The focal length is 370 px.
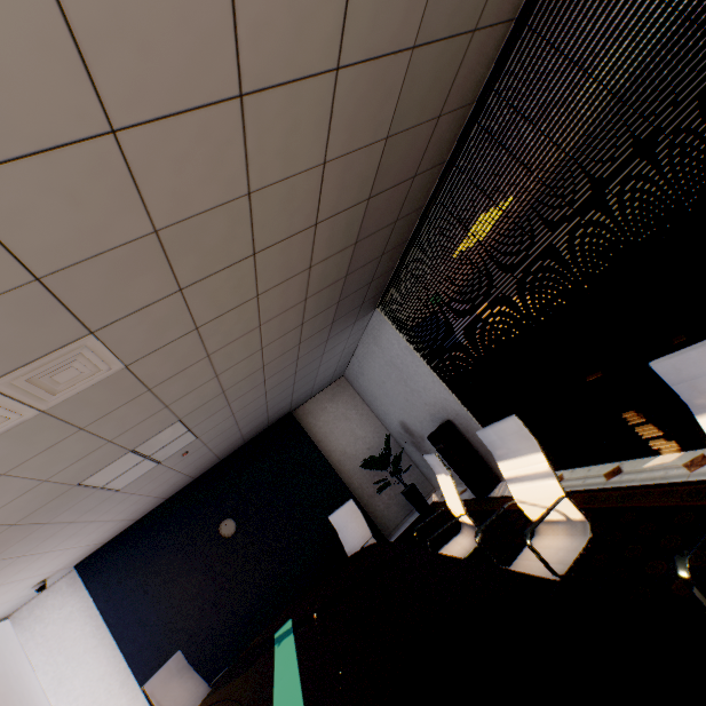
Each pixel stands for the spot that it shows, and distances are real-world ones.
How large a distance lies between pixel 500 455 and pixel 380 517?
5003mm

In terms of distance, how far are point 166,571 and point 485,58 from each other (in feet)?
24.5

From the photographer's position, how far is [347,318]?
4.82 m

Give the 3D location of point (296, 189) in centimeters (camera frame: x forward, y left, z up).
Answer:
(213, 33, 95)

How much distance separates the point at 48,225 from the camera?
1.38m

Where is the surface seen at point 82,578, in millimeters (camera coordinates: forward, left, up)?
(5652, 4103, -3425)

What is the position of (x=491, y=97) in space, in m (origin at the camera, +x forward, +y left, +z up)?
(2.74, -1.05, 1.94)

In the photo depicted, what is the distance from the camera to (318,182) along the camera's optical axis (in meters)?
2.21

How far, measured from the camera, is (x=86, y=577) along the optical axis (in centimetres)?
566

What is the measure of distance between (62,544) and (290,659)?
343cm

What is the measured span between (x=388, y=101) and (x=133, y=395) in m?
2.64

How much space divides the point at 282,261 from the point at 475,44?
5.81 feet

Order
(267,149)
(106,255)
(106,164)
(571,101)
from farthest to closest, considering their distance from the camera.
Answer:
(571,101) > (267,149) > (106,255) > (106,164)

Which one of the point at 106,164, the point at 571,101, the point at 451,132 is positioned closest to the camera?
the point at 106,164

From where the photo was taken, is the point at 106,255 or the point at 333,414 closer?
the point at 106,255

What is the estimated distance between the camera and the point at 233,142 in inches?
63.3

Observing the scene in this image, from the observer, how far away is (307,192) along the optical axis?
87.1 inches

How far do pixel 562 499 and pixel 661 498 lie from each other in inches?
45.6

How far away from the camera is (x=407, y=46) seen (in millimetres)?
1815

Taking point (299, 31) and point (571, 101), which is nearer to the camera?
point (299, 31)

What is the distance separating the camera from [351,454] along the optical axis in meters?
7.33

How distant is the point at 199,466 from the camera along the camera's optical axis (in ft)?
19.4

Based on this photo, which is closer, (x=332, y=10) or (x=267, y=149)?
(x=332, y=10)
